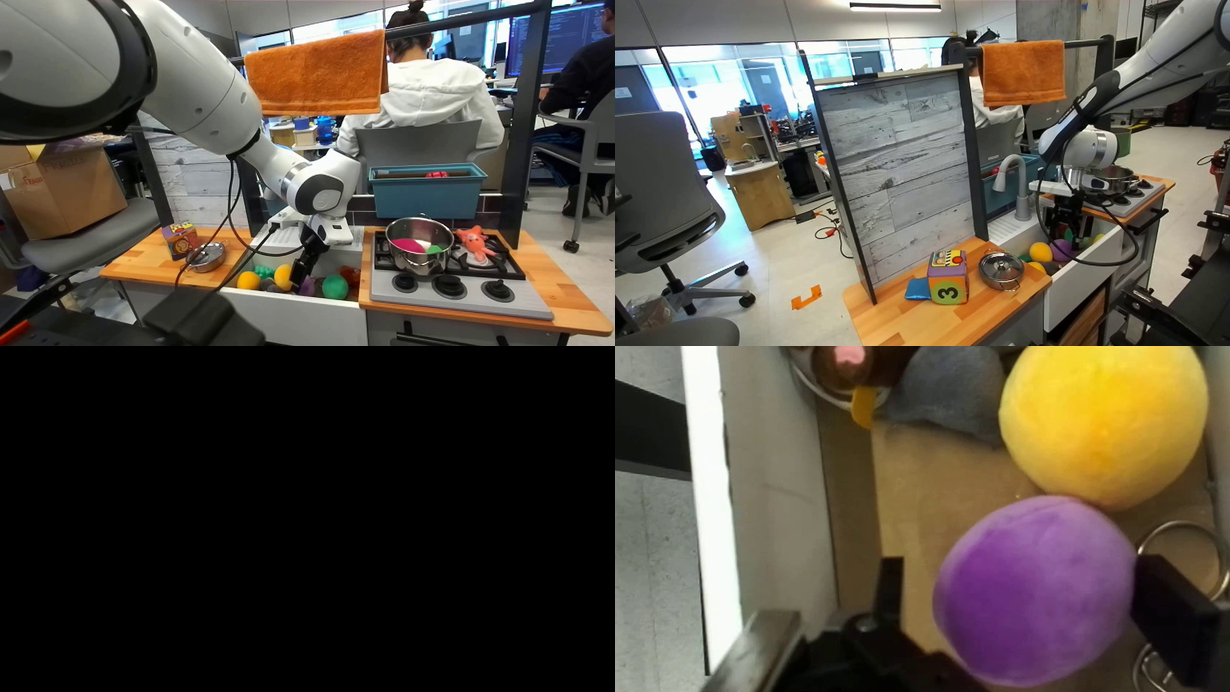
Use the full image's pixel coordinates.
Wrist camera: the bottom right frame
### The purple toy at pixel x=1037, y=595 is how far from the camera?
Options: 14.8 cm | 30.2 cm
14.8 cm

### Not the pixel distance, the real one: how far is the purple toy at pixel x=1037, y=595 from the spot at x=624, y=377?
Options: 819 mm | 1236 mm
819 mm

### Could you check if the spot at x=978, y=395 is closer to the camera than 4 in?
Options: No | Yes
No

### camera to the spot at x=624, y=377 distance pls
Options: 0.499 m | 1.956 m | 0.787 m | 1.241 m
0.787 m

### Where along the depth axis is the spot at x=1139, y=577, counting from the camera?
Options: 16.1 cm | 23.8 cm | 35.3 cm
16.1 cm

